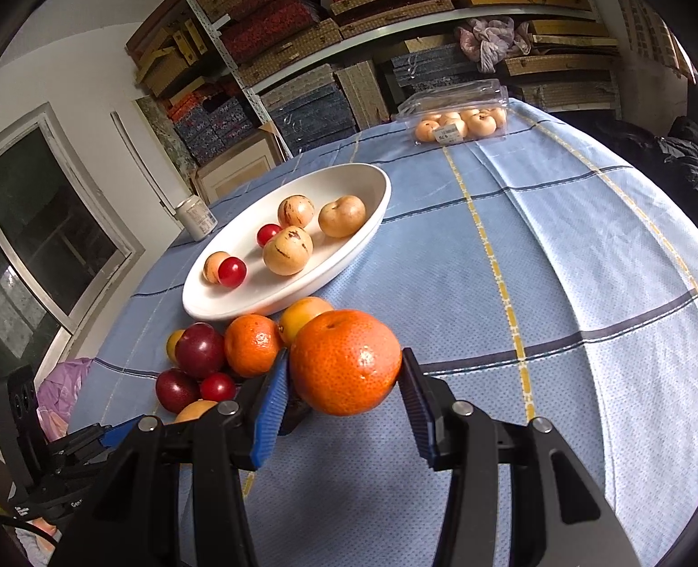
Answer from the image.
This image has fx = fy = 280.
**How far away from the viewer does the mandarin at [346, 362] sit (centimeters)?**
Approximately 9.7 cm.

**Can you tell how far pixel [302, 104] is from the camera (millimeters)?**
Approximately 1165 mm.

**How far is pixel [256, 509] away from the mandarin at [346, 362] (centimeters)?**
Approximately 11.9 cm.

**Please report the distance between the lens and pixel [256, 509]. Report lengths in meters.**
Approximately 0.115 m.

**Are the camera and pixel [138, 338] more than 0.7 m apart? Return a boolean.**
False

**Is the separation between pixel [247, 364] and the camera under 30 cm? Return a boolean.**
True

